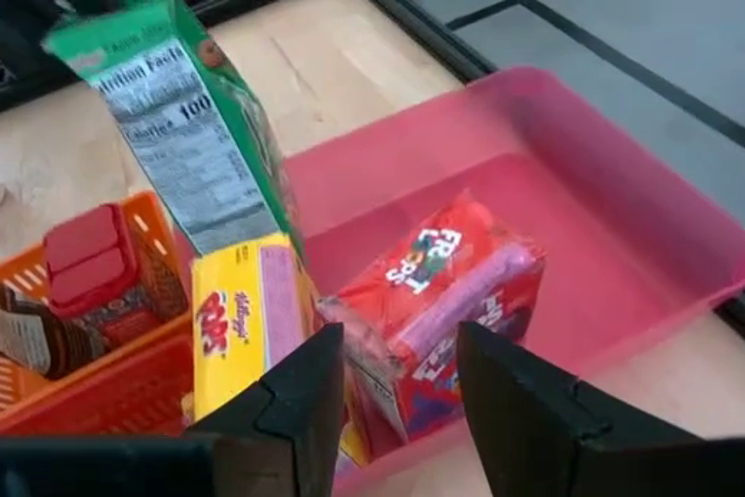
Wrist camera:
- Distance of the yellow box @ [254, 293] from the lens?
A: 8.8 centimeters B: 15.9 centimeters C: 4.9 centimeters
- B
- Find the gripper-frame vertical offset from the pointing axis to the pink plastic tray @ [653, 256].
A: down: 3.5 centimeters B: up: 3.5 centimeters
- A
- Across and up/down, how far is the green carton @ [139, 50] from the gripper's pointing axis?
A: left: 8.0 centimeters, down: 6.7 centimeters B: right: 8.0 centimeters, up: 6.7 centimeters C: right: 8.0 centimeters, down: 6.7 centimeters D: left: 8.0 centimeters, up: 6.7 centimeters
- D
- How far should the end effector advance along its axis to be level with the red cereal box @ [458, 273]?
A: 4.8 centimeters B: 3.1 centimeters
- A
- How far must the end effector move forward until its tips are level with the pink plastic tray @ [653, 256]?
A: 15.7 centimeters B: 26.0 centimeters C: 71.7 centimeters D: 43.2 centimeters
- A
